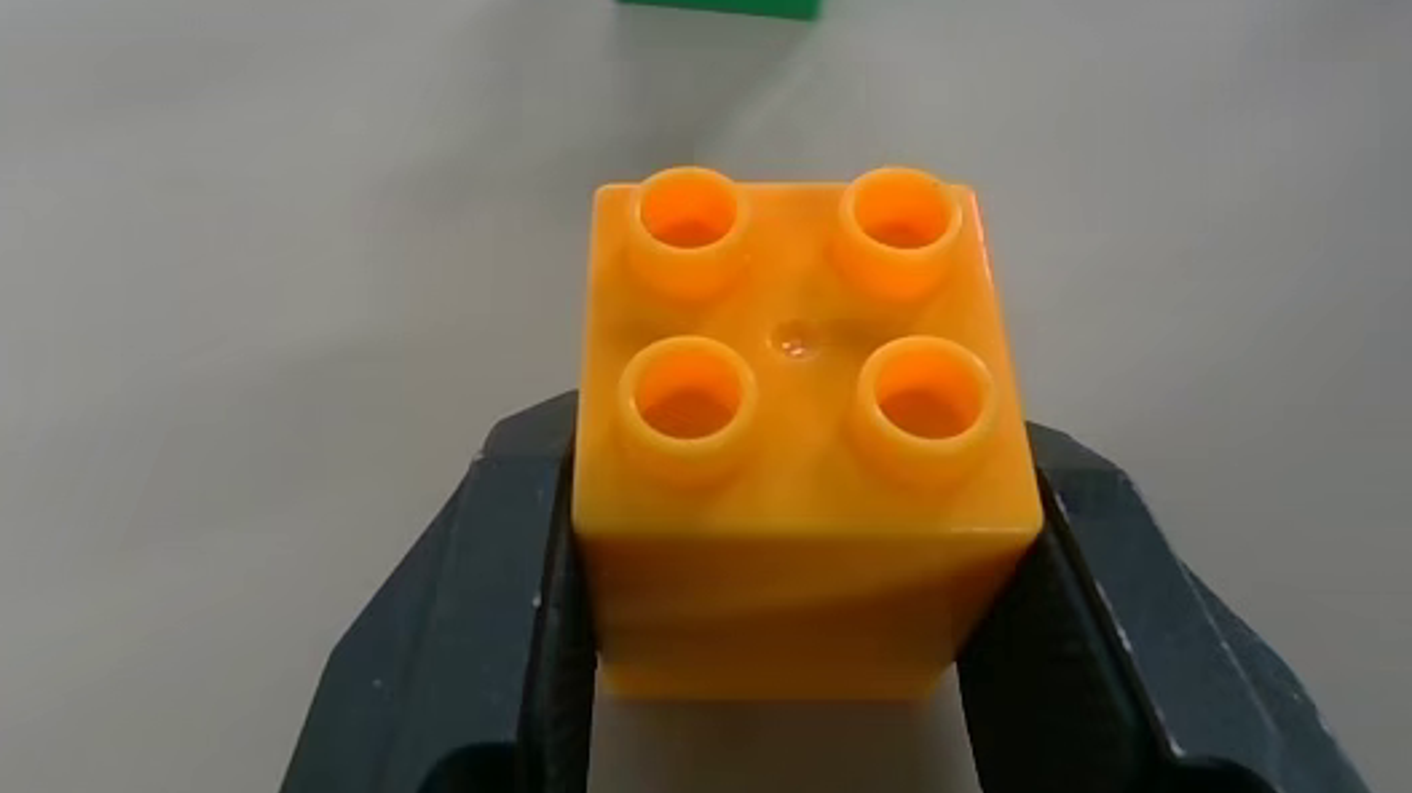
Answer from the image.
<question>Verify: width of the orange-yellow cube at column 810, row 502 > 5.4 cm? Write 1 for yes and 0 for no.</question>
<answer>0</answer>
<question>Please tell me the depth of the orange-yellow cube at column 810, row 502 as seen from the camera.</question>
<answer>about 7.2 cm</answer>
